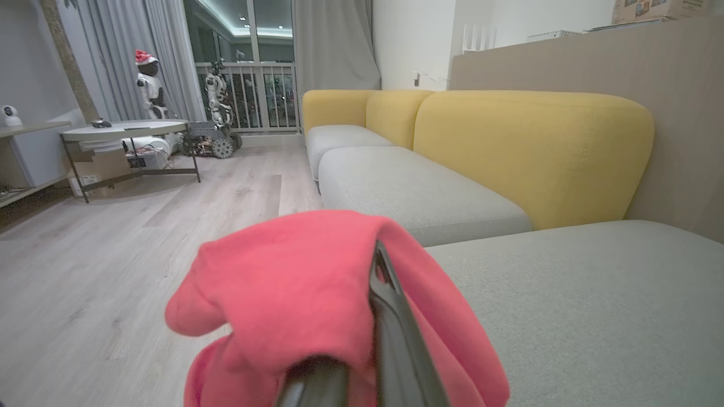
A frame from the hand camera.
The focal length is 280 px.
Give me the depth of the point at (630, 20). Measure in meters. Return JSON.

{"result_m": 0.940}

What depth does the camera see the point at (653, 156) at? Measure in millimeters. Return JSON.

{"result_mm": 778}

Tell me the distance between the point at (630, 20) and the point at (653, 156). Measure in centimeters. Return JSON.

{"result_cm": 54.4}

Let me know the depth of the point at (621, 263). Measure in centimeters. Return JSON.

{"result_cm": 56.5}

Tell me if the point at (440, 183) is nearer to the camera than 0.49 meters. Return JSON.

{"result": false}

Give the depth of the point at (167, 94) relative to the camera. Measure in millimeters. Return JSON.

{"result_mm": 3118}

